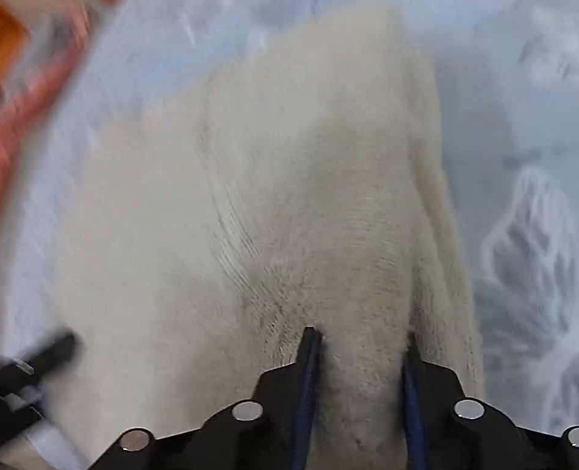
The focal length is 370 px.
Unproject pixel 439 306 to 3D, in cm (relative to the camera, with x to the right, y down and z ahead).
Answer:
(5.0, 2.4, 11.9)

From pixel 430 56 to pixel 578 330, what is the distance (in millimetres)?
168

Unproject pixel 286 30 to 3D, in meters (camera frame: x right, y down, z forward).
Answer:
(-0.009, -0.175, 0.289)

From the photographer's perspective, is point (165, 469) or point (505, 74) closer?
point (165, 469)

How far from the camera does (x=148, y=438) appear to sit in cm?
7.2

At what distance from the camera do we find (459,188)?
15.9 cm

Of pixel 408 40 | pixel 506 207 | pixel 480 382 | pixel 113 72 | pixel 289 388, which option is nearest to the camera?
pixel 289 388

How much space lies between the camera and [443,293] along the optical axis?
0.123 meters

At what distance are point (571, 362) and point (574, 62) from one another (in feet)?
0.504

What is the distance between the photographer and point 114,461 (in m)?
0.064

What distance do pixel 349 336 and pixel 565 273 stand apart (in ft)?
0.304

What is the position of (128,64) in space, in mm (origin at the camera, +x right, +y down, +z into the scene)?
(-255, -256, 497)

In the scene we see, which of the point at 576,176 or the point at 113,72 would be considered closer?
the point at 576,176

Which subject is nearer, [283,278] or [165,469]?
[165,469]

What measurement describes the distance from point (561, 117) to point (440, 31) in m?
0.099

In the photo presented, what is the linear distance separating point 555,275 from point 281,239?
11.6 centimetres

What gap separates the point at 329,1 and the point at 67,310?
0.387 m

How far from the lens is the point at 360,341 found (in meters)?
0.114

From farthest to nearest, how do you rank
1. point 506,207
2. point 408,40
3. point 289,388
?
point 408,40 → point 506,207 → point 289,388

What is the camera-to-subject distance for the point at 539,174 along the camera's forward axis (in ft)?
0.455

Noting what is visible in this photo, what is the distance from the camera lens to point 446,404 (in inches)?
3.09

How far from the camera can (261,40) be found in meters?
0.305

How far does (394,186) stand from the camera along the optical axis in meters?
0.139
